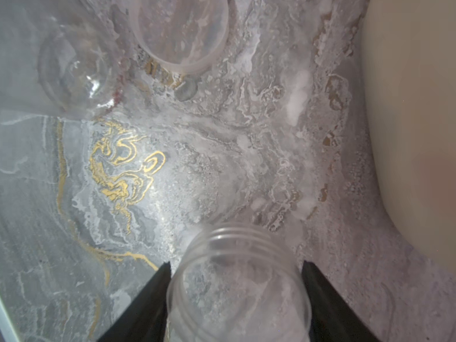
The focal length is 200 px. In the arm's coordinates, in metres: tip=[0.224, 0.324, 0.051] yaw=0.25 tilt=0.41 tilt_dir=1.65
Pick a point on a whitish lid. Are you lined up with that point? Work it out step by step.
Whitish lid: pixel (179, 33)
Where the gripper would land: (232, 240)
Error right in the image ≈ -0.034 m
Error up in the image ≈ 0.123 m
Image right, in the arm's axes = (cos(yaw), sin(yaw)) = (cos(0.25), sin(0.25)) = (0.969, 0.247)
Image up, in the arm's axes = (-sin(yaw), cos(yaw)) = (-0.247, 0.969)
Move = error right * image right + error up * image up = -0.034 * (0.969, 0.247) + 0.123 * (-0.247, 0.969) = (-0.063, 0.111) m
Goal = tip + move = (0.224, 0.324) + (-0.063, 0.111) = (0.161, 0.435) m
Length of the move = sqrt((-0.063)^2 + 0.111^2) = 0.128 m
Lined up (within 0.02 m)? 0.128 >= 0.02, so no
